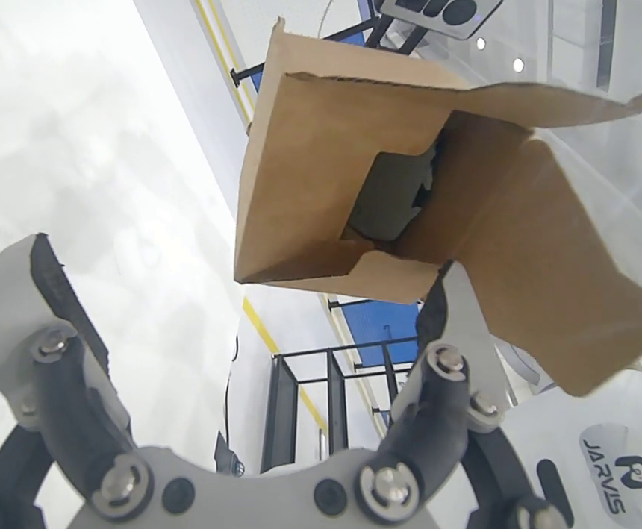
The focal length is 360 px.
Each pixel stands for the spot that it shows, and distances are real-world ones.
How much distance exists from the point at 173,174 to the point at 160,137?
5.8cm

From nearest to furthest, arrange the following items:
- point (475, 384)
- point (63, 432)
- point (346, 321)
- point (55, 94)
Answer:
point (63, 432)
point (475, 384)
point (55, 94)
point (346, 321)

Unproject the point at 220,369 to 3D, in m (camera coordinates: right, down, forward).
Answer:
(-0.160, 0.170, 0.565)

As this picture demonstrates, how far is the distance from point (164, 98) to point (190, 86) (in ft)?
5.916

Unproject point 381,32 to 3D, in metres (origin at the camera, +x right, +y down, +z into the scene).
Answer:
(0.041, -0.157, 0.240)

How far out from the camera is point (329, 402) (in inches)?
83.49

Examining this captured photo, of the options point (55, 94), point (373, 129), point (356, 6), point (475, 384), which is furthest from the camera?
point (356, 6)

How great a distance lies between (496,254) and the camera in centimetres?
13.4

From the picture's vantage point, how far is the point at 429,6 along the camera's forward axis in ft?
0.669

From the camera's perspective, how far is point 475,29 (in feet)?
0.716

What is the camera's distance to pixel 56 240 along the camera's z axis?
28.2 cm

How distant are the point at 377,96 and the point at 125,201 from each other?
376 mm

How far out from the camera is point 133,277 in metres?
0.382

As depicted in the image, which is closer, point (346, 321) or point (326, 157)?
point (326, 157)

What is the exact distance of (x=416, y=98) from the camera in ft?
0.358

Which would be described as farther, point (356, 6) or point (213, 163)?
point (356, 6)

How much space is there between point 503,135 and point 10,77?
37.0 cm

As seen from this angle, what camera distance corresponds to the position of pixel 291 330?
289.4 cm

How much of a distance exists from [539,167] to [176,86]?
215.4cm

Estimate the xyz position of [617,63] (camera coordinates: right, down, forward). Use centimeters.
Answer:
(295.7, -199.6, 372.3)

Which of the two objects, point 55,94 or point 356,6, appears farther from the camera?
point 356,6

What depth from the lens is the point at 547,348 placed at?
0.122m

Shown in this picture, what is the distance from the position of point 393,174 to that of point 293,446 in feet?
7.834
